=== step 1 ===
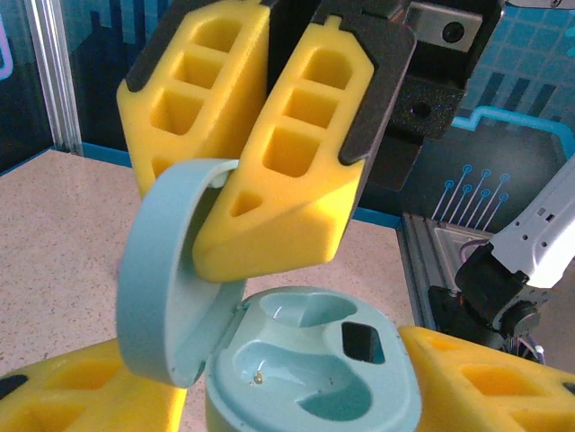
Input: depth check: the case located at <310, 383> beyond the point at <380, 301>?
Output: No
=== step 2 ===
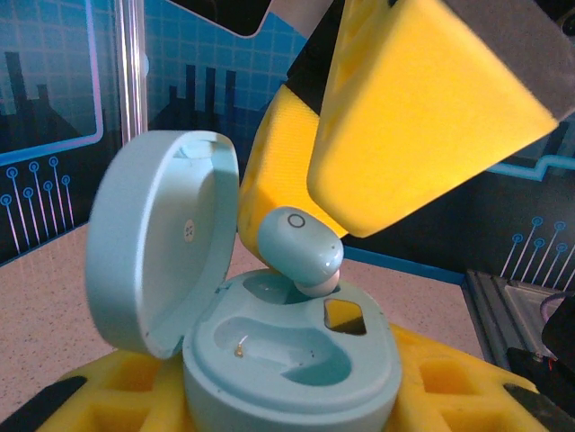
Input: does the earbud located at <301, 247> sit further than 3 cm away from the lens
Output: Yes
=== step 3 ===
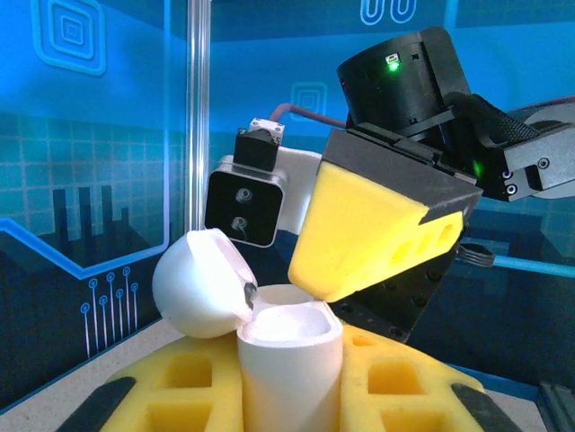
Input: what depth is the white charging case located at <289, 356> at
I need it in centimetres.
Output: The white charging case located at <289, 356> sits about 6.0 cm away.
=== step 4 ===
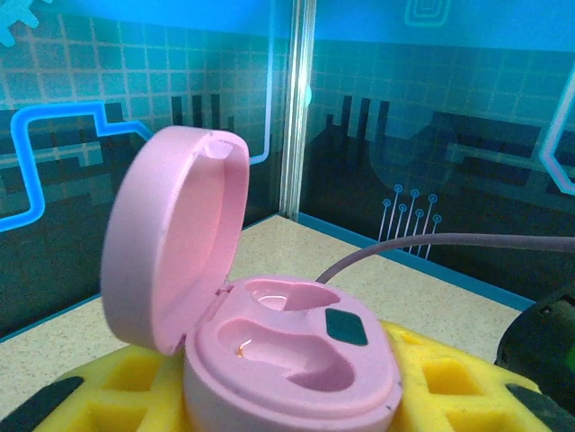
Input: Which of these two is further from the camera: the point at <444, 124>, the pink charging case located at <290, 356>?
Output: It would be the point at <444, 124>.
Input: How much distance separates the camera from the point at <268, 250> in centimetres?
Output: Estimated at 72.6 cm.
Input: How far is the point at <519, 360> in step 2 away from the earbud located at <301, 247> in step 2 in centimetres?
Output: I'd say 51.8 cm.
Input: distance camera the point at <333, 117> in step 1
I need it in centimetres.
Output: The point at <333, 117> in step 1 sits about 7.3 cm away.
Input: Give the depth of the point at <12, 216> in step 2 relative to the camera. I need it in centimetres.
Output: It's about 54.7 cm away.
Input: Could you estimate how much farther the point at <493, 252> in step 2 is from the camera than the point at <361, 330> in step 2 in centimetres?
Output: The point at <493, 252> in step 2 is 58.1 cm farther back.
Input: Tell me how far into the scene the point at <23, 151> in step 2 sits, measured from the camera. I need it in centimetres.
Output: Maybe 54.3 cm.
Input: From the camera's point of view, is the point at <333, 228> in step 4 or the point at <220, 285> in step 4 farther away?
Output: the point at <333, 228> in step 4
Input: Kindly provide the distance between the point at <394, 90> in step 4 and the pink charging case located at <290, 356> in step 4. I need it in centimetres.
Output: Estimated: 70.8 cm.
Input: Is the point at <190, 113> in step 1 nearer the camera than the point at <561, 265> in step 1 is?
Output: Yes
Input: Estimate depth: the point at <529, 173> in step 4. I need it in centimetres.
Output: Somewhere near 58.4 cm.
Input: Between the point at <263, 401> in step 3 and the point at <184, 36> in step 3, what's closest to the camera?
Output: The point at <263, 401> in step 3 is in front.
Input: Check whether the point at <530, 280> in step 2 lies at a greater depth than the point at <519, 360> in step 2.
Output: Yes
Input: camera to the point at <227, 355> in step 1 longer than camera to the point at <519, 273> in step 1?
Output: No
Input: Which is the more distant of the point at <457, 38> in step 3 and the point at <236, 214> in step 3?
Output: The point at <457, 38> in step 3 is the farther one.
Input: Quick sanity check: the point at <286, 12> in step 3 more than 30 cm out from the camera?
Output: Yes
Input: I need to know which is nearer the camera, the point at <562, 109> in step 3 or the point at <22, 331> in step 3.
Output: The point at <562, 109> in step 3.
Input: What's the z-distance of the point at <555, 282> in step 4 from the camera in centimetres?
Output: I'd say 60.6 cm.
